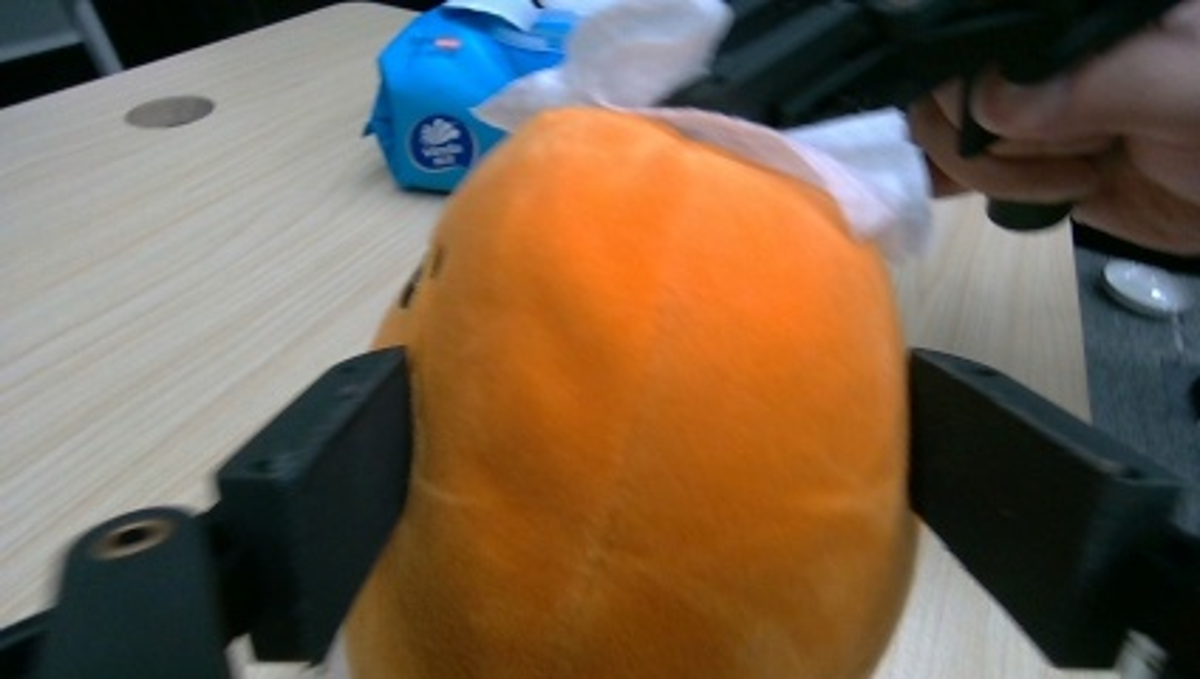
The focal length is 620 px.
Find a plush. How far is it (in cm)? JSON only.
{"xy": [655, 527], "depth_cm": 7.4}
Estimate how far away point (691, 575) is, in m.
0.07
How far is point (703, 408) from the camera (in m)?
0.07
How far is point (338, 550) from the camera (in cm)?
6.5
